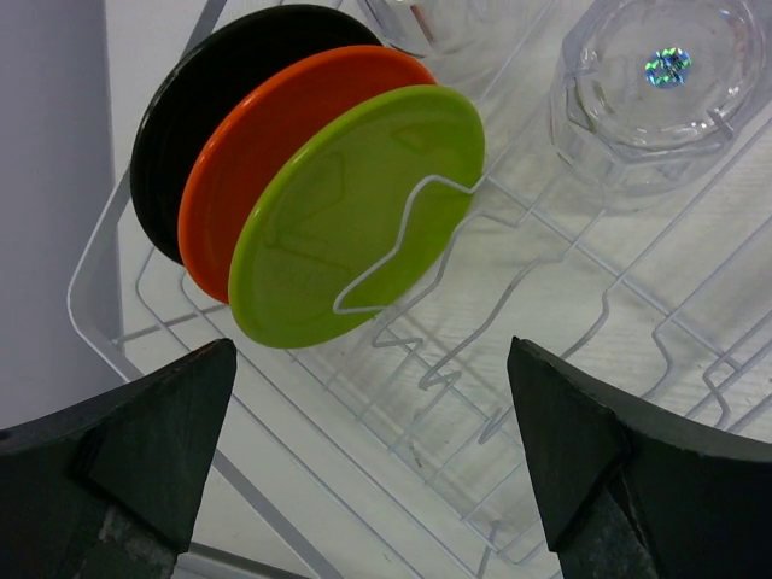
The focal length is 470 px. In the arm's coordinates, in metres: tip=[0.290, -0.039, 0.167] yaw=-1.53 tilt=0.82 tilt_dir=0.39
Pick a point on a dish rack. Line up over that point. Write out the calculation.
Dish rack: pixel (653, 298)
Where the gripper would land: (463, 313)
Offset right in the image ≈ 0.107 m
Offset up in the image ≈ 0.014 m
Image right, in the arm's axes = (cos(yaw), sin(yaw)) = (cos(-1.53), sin(-1.53)) = (0.041, -0.999)
Image up, in the arm's axes = (-sin(yaw), cos(yaw)) = (0.999, 0.041)
Move = offset right * image right + offset up * image up = 0.107 * (0.041, -0.999) + 0.014 * (0.999, 0.041) = (0.018, -0.106) m
New position = tip + move = (0.290, -0.039) + (0.018, -0.106) = (0.308, -0.145) m
Length of the move = sqrt(0.018^2 + (-0.106)^2) = 0.108 m
Lined up already (within 0.02 m)? 0.108 >= 0.02, so no
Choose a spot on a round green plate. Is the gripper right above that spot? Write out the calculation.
Round green plate: pixel (326, 220)
Where the gripper would land: (463, 313)
Offset right in the image ≈ -0.038 m
Offset up in the image ≈ 0.051 m
Image right, in the arm's axes = (cos(yaw), sin(yaw)) = (cos(-1.53), sin(-1.53)) = (0.041, -0.999)
Image up, in the arm's axes = (-sin(yaw), cos(yaw)) = (0.999, 0.041)
Move = offset right * image right + offset up * image up = -0.038 * (0.041, -0.999) + 0.051 * (0.999, 0.041) = (0.049, 0.040) m
New position = tip + move = (0.290, -0.039) + (0.049, 0.040) = (0.339, 0.001) m
Length of the move = sqrt(0.049^2 + 0.040^2) = 0.063 m
Lined up (within 0.02 m)? 0.063 >= 0.02, so no
